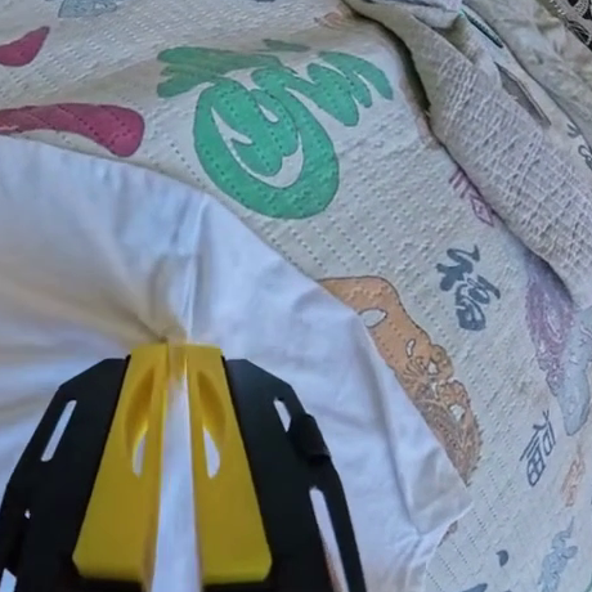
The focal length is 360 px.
- how far the surface at x=496, y=409 from the surface at x=189, y=223
- 20.6cm
- I want to know how far the surface at x=350, y=442 is from the camera.
- 15.7cm
- Estimate the camera's range to the surface at x=457, y=164.
- 24.7cm
- The surface at x=475, y=250: how much farther than the surface at x=214, y=37?
- 4.3cm
- So how far away from us is the surface at x=496, y=409 in this picture?
- 21.0cm
- What's the z-distance of the surface at x=457, y=209 from the camera?
- 23.3cm
- Report the point-to-point distance between the surface at x=475, y=250 and the surface at x=457, y=209.
- 2.8cm
